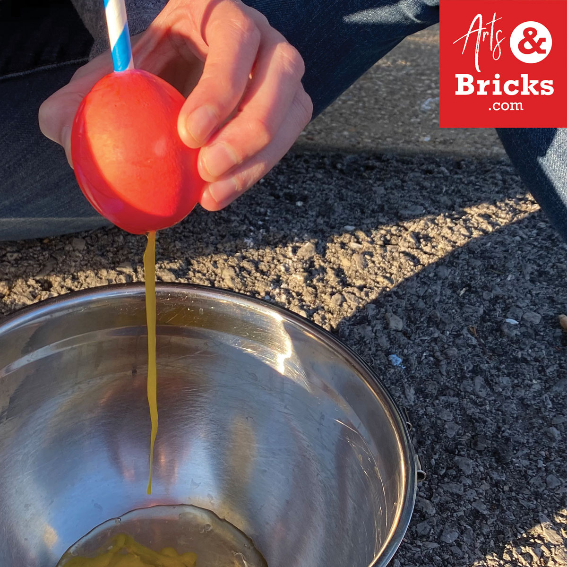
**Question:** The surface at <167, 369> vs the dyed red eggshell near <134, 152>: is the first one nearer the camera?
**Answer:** no

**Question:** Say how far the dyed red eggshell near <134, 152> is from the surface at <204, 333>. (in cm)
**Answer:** approximately 14.2 cm

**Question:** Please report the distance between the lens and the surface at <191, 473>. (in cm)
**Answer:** approximately 47.8 cm

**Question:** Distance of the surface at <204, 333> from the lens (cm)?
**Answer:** approximately 45.4 cm

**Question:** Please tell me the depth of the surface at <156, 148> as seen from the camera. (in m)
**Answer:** approximately 0.331 m

